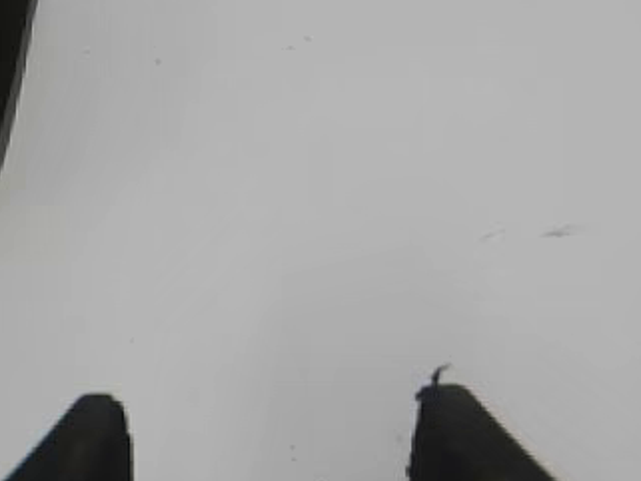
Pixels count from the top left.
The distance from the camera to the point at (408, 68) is 0.451 m.
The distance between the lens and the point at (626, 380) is 0.371 m.
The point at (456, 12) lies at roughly 0.472 m from the camera.
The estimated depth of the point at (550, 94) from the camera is 0.446 m.
